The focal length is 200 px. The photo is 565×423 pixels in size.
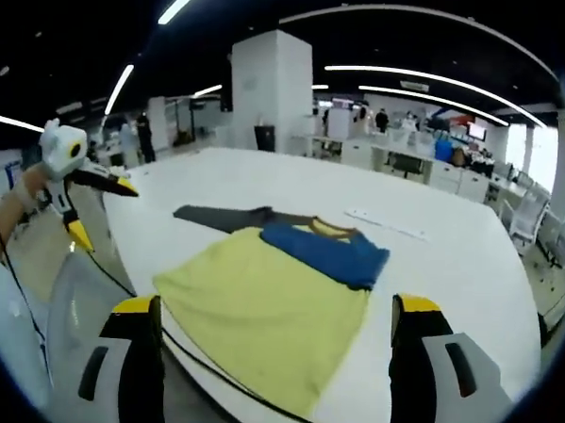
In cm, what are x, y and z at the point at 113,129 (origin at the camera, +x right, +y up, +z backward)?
(-457.2, 224.2, -363.5)

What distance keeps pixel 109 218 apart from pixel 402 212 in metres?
1.101

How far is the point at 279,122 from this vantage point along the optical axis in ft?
9.070

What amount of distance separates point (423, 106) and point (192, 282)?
7.328m

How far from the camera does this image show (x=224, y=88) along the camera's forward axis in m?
3.189

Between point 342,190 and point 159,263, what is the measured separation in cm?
68.6

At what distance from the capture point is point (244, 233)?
19.01 inches

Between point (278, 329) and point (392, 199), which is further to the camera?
point (392, 199)

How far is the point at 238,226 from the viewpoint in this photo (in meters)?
0.540

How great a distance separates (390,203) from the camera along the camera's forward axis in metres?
0.680

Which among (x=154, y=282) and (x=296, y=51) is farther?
(x=296, y=51)

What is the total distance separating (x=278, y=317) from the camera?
0.291 m

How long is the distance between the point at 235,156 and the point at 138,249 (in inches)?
42.94

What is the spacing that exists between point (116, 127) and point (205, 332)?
6100 millimetres

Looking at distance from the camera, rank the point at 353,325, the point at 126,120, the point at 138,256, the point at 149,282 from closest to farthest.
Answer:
the point at 353,325 → the point at 149,282 → the point at 138,256 → the point at 126,120

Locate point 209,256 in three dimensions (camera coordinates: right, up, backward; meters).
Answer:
(-0.162, -0.102, -0.419)

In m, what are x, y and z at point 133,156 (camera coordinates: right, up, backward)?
(-4.117, 1.520, -4.267)

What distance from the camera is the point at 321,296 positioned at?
32.7 cm

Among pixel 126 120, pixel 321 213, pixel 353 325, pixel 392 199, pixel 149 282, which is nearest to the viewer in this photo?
pixel 353 325

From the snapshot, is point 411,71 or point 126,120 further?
point 126,120

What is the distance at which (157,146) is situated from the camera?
16.132ft

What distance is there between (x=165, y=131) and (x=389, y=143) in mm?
5888

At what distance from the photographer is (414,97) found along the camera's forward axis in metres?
4.671
